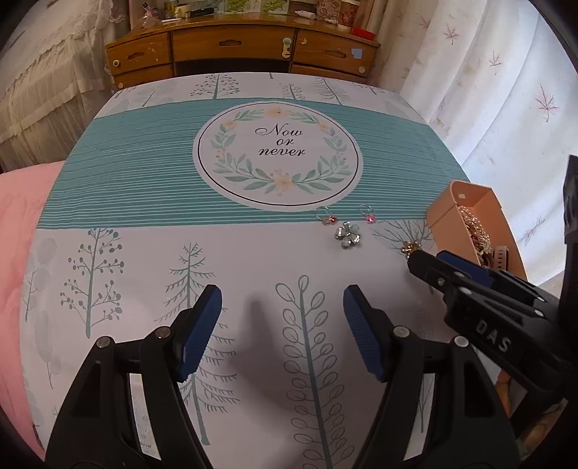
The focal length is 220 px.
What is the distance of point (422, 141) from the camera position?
30.7cm

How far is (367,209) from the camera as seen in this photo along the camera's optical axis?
0.210m

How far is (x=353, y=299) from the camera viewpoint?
0.332ft

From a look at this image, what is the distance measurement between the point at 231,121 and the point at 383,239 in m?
0.228

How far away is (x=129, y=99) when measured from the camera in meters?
0.288

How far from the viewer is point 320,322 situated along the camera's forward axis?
0.493 ft

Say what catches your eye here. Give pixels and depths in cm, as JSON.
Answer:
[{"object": "peach box", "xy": [439, 213], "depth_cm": 19.2}, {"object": "wooden dresser", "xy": [235, 47], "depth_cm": 63.1}, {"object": "silver flower brooch", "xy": [348, 235], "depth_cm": 19.0}, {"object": "table", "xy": [145, 253], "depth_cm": 15.9}]

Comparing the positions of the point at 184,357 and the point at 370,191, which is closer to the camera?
the point at 184,357

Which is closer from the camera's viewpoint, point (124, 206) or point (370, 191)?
point (124, 206)

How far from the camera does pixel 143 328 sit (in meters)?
0.129

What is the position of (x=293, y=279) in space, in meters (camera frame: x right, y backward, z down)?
(0.008, -0.165, 0.039)

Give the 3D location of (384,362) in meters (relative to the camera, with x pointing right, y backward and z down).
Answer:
(0.036, -0.063, 0.048)

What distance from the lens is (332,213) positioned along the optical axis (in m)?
0.201

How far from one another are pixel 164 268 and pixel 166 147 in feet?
0.497

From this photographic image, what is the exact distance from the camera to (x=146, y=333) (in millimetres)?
128

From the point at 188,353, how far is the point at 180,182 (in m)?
0.173

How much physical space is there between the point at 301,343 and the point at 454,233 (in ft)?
0.579

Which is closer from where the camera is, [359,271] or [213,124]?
[359,271]
